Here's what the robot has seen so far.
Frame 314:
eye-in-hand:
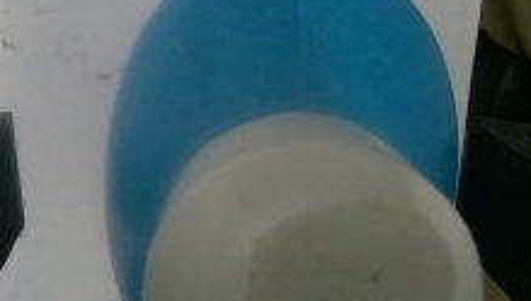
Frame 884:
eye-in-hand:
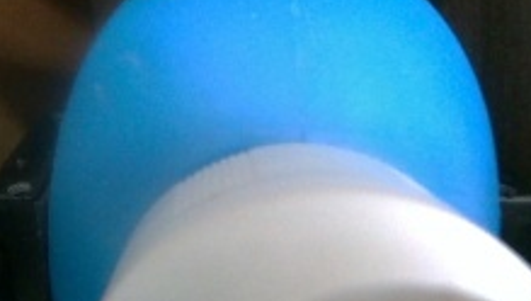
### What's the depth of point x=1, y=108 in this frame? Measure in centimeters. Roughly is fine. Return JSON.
{"value_cm": 10}

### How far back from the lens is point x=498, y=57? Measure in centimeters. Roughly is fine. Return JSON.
{"value_cm": 8}

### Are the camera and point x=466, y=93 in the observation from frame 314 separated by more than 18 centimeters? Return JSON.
{"value": true}

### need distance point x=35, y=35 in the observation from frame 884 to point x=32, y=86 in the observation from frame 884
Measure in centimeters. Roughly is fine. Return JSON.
{"value_cm": 2}

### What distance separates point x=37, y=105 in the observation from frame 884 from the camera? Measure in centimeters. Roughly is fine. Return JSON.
{"value_cm": 13}

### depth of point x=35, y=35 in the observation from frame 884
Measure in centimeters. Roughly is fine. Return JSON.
{"value_cm": 13}

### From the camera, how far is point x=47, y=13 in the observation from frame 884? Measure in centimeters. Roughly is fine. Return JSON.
{"value_cm": 14}

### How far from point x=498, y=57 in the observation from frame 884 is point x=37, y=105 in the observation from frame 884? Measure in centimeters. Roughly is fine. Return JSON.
{"value_cm": 10}

